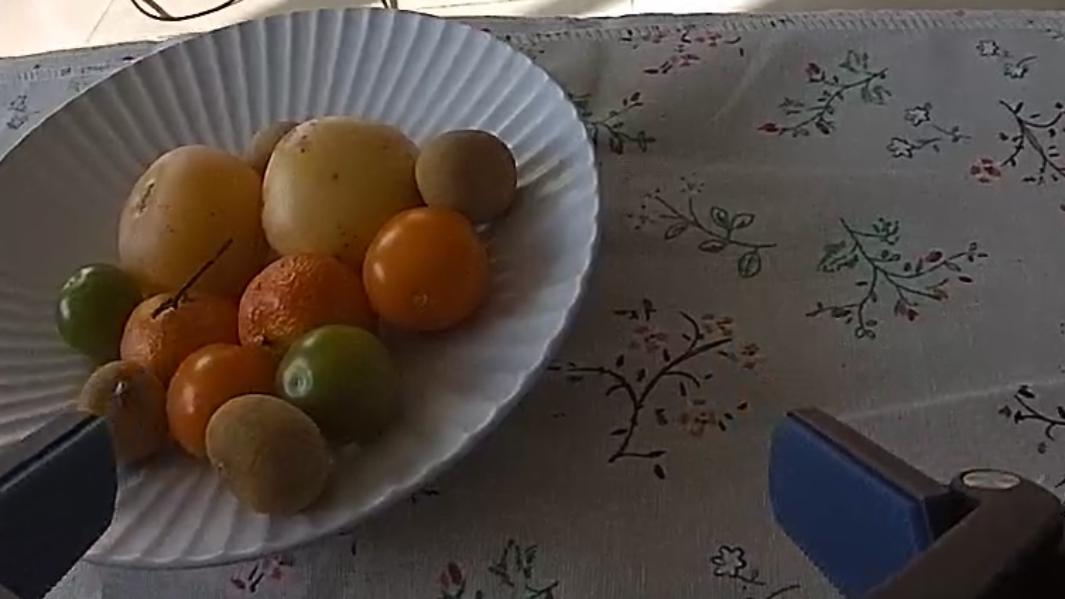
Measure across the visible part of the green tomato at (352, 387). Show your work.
True span ≈ 2.8 cm
Endpoints: (298, 339), (390, 420)
Span in pixels = √((390 - 298)² + (420 - 339)²) = 123 px
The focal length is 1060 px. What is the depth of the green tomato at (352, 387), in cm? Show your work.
Depth = focal length × true span / span in pixels = 1060 × 2.8 / 123 = 24.1 cm
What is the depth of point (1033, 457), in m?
0.220
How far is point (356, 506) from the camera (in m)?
0.214
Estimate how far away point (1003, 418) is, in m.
0.229
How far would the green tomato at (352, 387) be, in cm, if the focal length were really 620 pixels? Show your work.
Depth = focal length × true span / span in pixels = 620 × 2.8 / 123 = 14.1 cm
